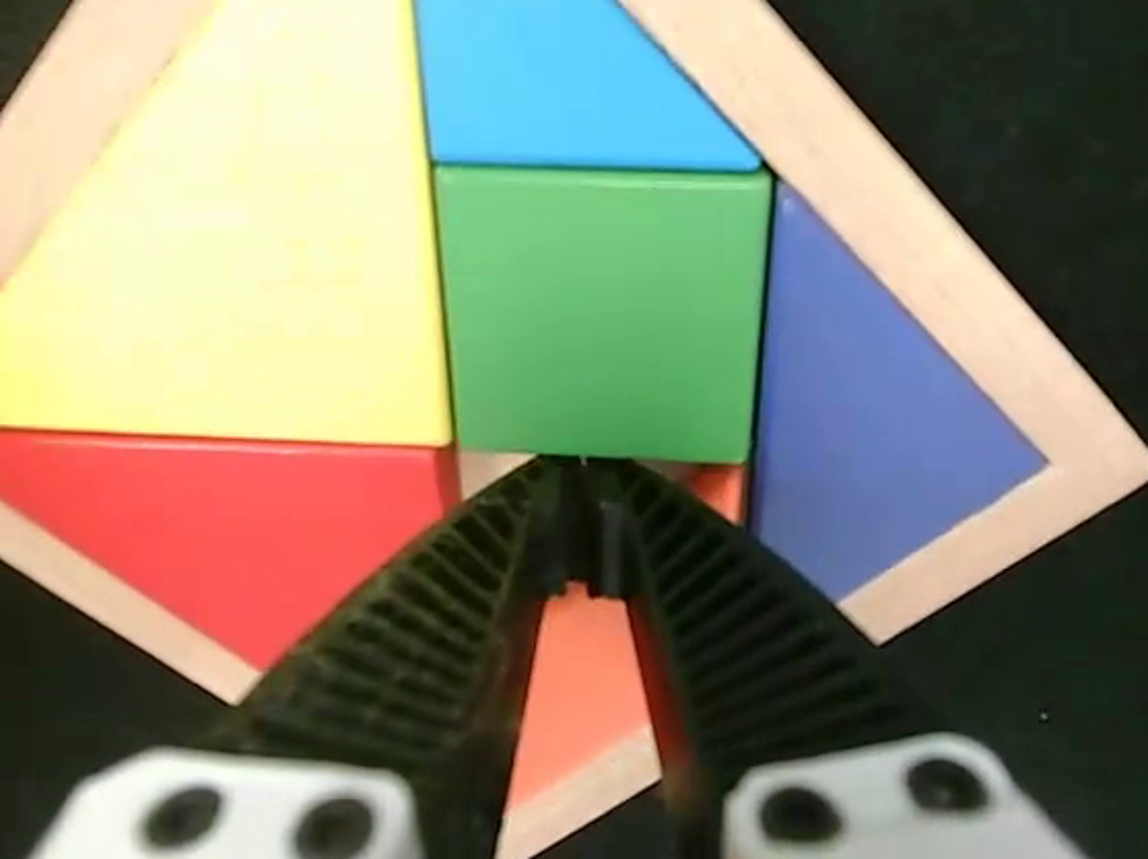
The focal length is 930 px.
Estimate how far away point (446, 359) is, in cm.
12.0
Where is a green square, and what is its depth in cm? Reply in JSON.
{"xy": [602, 289], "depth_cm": 11.5}
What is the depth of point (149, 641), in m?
0.143
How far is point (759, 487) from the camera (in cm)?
12.9
